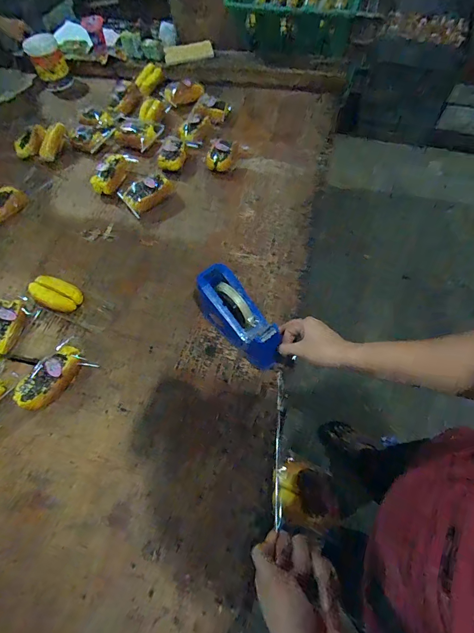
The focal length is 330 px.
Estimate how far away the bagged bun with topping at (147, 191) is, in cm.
83.4
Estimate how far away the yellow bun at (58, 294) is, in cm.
70.8
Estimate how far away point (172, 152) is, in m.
0.887
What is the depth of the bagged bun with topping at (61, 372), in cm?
61.3
